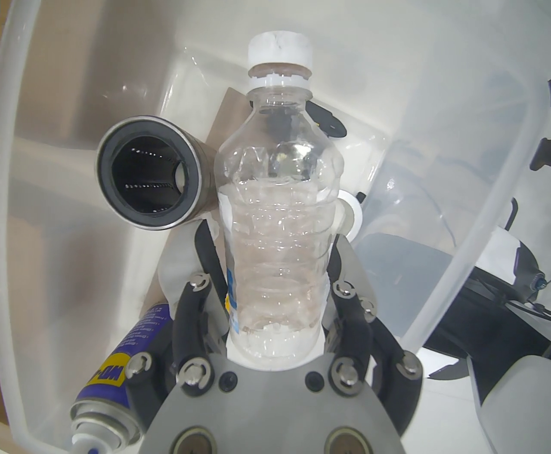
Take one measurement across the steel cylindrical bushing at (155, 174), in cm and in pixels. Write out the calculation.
True span ~ 5.1 cm
Opposite edges: (130, 117), (177, 225)
Apparent span = sqrt((177 - 130)**2 + (225 - 117)**2) = 118 px
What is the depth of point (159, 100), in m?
0.143
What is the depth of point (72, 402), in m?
0.129
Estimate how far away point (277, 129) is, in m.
0.080
